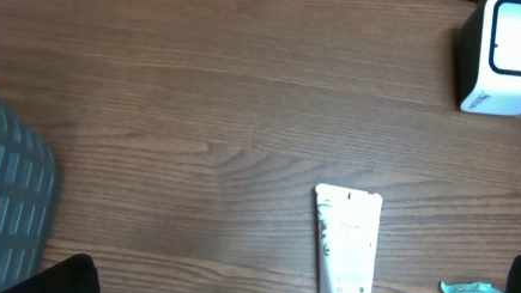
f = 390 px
The along-axis distance from the fingertips to the white printed tube seen at 349,206 works out to 27.5 centimeters.
The side of the gripper that the white printed tube seen at 349,206 is on is the right.
